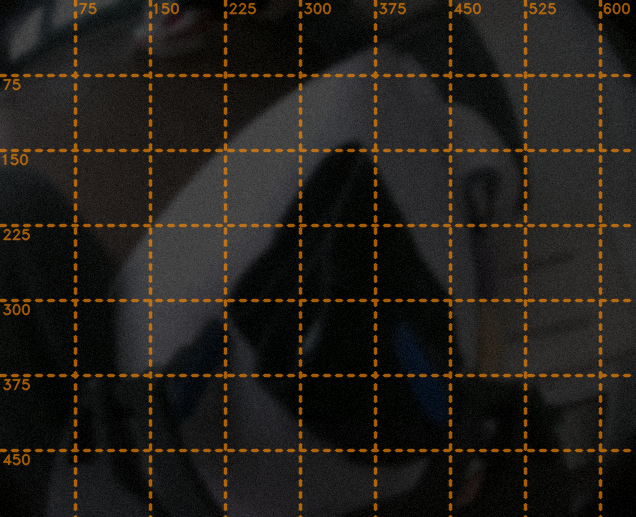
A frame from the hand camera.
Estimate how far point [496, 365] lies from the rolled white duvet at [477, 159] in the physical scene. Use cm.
104 centimeters
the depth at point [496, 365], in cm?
96 centimeters
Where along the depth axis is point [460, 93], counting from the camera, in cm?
139 centimeters
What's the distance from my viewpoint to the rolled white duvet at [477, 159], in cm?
92 centimeters
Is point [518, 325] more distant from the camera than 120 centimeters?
yes
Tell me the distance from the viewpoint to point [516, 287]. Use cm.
232 centimeters
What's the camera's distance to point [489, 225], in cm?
130 centimeters
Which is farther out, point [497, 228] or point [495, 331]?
point [497, 228]
